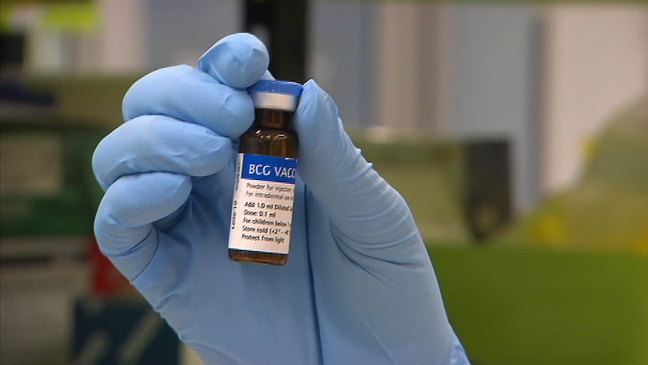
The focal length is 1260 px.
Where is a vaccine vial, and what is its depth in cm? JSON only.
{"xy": [265, 177], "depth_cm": 30.4}
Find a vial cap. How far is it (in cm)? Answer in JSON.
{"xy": [275, 94], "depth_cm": 31.2}
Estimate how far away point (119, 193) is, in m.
0.32
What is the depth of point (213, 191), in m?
0.35
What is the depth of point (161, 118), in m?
0.32
